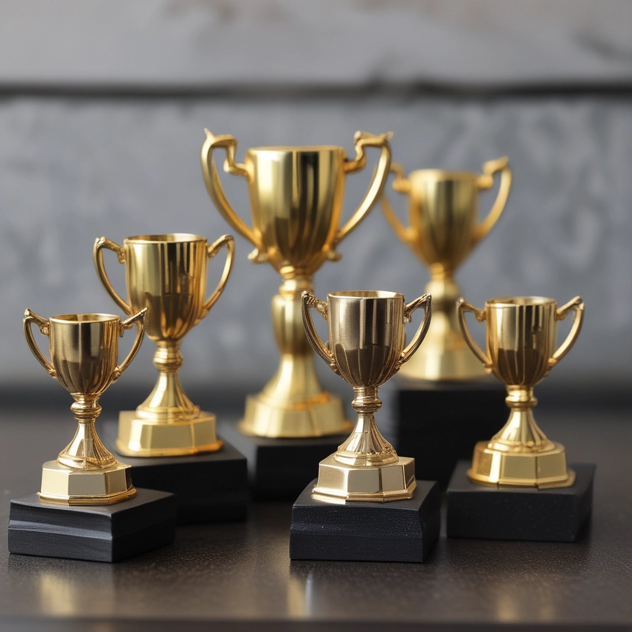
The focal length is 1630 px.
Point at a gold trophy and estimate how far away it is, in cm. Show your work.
Position in the image: (295, 256)
Edges: (292, 435), (295, 147)
Size in pixels = √((295 - 292)² + (435 - 147)²) = 288 px
True size ≈ 17.5 cm
Depth = focal length · true size / size in pixels = 1630 · 17.5 / 288 = 99.0 cm
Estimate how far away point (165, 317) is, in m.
0.93
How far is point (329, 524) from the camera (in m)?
0.86
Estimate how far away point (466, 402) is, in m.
1.01
